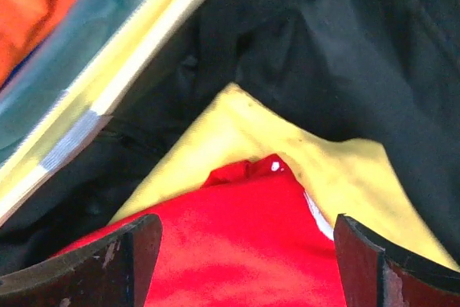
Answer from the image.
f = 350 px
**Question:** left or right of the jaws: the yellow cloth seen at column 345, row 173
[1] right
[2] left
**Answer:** 1

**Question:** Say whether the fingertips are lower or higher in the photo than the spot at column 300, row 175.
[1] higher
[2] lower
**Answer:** 2

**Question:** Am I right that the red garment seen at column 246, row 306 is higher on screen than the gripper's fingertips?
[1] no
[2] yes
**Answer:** 1

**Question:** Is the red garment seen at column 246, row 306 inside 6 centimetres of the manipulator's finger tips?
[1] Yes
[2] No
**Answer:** 2

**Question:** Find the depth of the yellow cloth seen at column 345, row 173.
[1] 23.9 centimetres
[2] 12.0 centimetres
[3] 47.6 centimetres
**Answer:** 1

